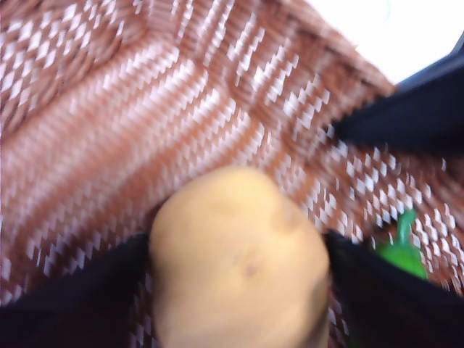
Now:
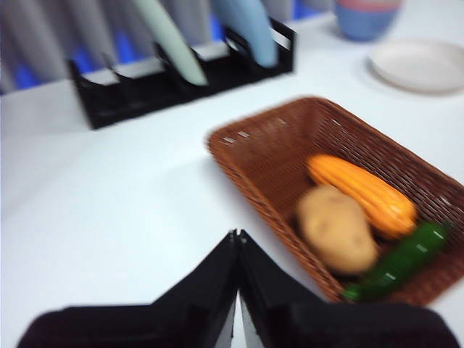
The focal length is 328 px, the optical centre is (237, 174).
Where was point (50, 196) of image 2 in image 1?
out of view
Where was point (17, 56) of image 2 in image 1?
out of view
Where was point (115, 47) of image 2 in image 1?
out of view
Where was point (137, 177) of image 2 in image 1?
out of view
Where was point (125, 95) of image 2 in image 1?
out of view
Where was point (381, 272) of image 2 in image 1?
out of view
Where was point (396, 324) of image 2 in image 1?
on the gripper
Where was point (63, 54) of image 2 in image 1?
out of view
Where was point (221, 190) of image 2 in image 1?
out of view
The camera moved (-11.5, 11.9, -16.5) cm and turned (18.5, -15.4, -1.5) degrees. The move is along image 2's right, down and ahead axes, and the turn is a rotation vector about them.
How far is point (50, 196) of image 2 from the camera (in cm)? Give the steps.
In image 1: out of view, so can't triangulate
Depth by eye ~ 44.5 cm
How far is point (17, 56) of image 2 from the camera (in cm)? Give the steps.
In image 1: out of view, so can't triangulate
Depth by eye ~ 65.0 cm
